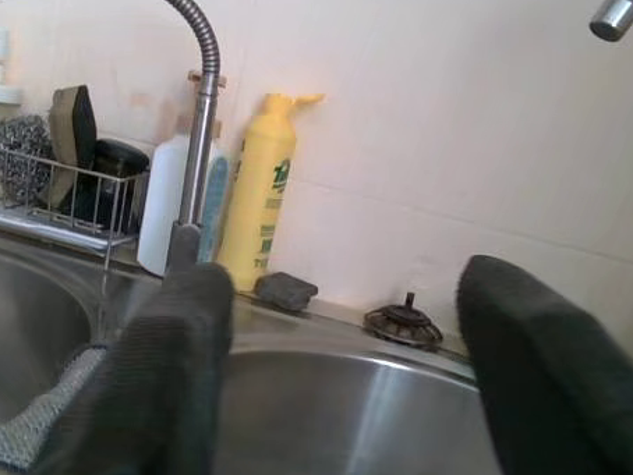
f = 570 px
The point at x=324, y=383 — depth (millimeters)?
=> 450 millimeters from the camera.
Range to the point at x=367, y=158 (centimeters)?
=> Looks like 52.8 centimeters.
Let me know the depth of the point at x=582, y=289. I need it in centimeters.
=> I'd say 53.8 centimeters.
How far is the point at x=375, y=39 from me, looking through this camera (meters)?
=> Around 0.509 meters.
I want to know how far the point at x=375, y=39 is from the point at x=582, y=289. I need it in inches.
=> About 11.8 inches, straight-line.
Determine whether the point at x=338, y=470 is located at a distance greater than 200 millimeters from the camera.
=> yes
